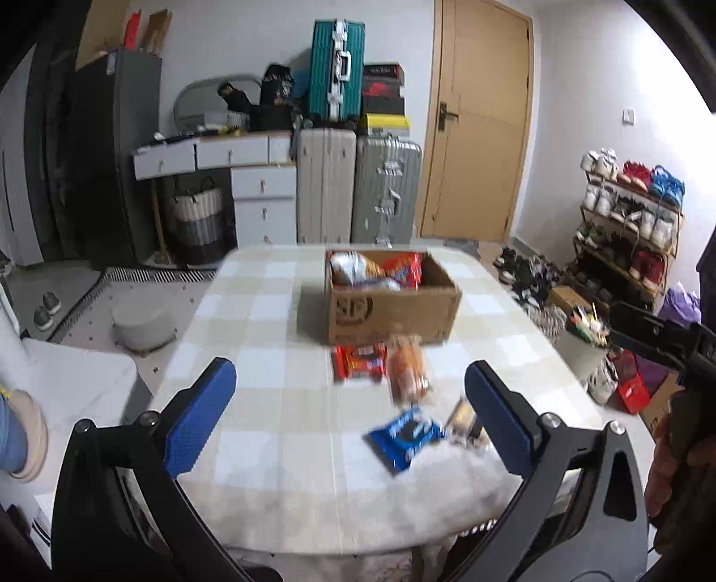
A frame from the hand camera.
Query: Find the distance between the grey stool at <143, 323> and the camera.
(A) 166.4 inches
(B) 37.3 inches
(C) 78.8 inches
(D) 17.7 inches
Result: B
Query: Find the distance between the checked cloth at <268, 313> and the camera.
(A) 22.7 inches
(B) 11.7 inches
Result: A
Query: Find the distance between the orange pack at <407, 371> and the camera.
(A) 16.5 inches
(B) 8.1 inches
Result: A
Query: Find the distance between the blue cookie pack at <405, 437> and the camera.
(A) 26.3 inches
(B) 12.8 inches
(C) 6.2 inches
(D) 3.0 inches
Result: B
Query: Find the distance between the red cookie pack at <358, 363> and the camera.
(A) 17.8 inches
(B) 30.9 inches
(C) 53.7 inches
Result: A
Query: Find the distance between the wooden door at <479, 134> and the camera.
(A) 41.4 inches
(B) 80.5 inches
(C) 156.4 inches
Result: B
